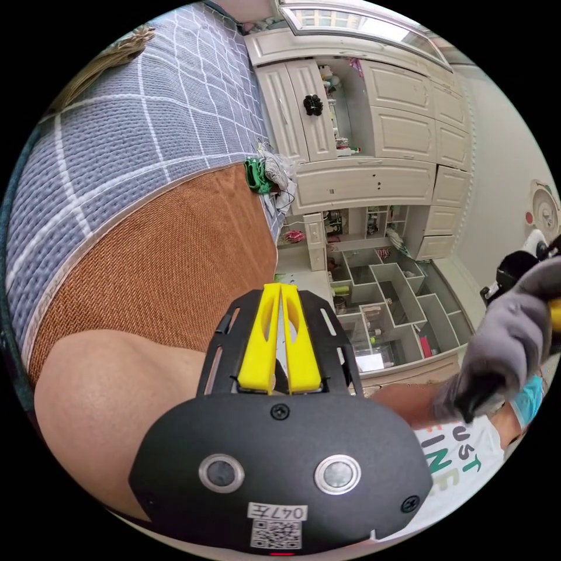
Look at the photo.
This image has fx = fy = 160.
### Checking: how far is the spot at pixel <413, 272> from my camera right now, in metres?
2.526 m.

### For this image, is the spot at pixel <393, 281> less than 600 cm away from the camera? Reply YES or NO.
YES

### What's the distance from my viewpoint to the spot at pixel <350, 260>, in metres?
Estimated at 3.284 m.

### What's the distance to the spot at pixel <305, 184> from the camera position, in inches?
The depth is 68.6 in.

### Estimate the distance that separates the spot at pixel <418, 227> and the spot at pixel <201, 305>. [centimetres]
Approximately 333.0 cm.

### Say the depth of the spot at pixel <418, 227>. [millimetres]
It's 2183 mm away.

